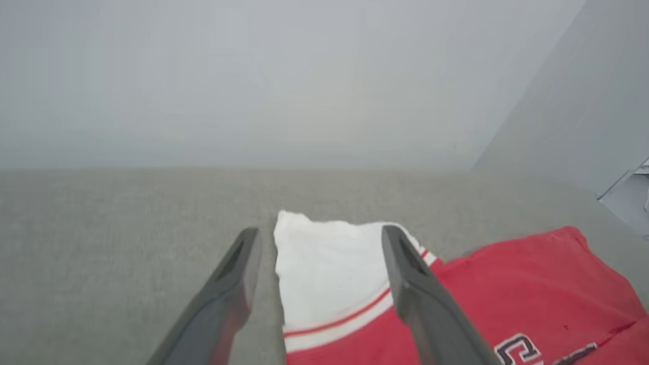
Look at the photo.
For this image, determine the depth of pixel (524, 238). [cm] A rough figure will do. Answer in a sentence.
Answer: The z-distance from the camera to pixel (524, 238) is 38 cm.
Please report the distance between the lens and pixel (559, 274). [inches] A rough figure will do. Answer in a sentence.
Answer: The z-distance from the camera to pixel (559, 274) is 13 in.
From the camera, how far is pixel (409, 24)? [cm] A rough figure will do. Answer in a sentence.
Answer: The depth of pixel (409, 24) is 49 cm.
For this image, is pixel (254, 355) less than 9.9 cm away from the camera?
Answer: No.
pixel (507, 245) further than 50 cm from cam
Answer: No.
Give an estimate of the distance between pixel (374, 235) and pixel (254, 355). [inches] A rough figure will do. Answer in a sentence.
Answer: In the real scene, pixel (374, 235) and pixel (254, 355) are separated by 7 in, point to point.
